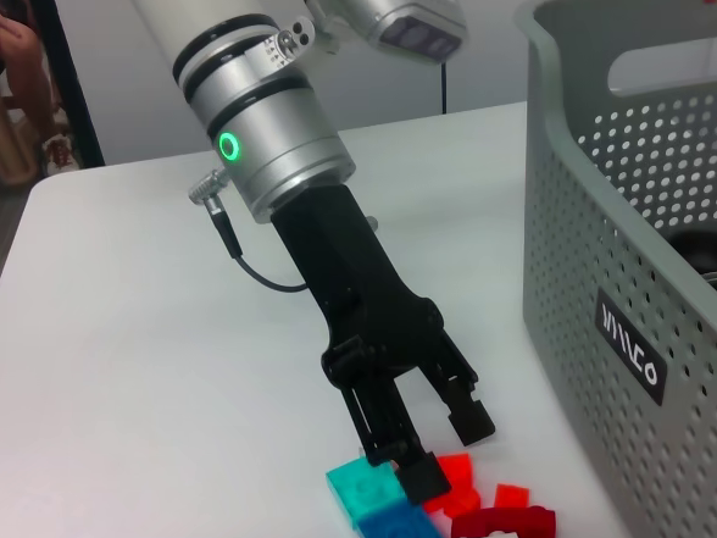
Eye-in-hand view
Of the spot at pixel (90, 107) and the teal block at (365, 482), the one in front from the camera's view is the teal block at (365, 482).
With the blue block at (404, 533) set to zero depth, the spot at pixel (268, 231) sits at 24.6 centimeters.
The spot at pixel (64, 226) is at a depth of 62.5 centimeters.
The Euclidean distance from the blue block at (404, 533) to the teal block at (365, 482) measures 3.3 centimeters.
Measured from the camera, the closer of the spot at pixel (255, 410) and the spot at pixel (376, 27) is the spot at pixel (376, 27).
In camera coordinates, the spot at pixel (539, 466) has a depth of 38.3 centimeters.
